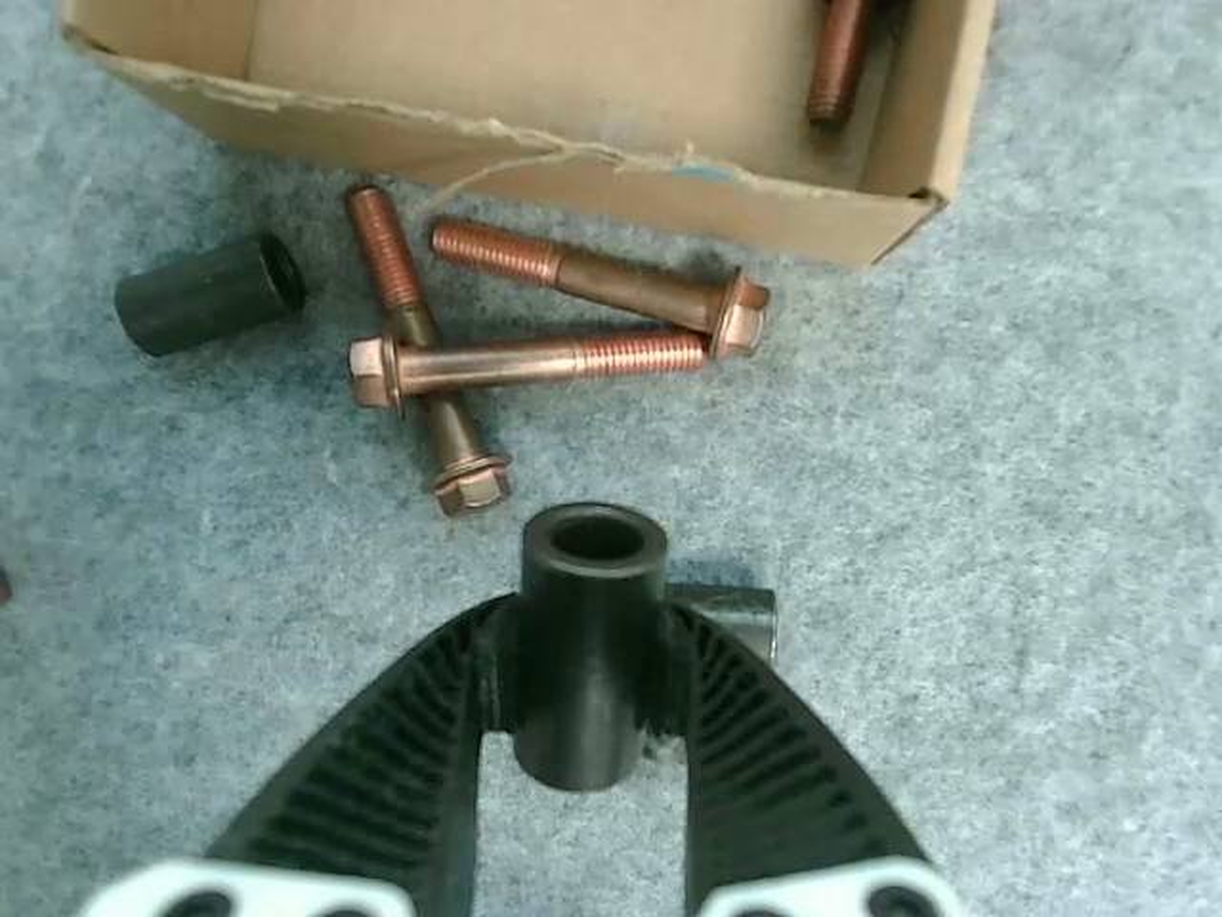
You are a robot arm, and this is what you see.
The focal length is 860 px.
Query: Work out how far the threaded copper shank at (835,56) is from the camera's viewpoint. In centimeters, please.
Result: About 18.6 centimeters.
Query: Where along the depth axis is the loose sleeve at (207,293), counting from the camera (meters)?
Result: About 0.185 meters.
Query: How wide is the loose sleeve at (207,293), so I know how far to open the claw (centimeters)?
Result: About 1.8 centimeters.
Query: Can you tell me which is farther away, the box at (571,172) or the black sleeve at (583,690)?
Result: The box.
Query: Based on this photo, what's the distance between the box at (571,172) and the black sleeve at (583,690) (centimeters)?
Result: About 9.8 centimeters.
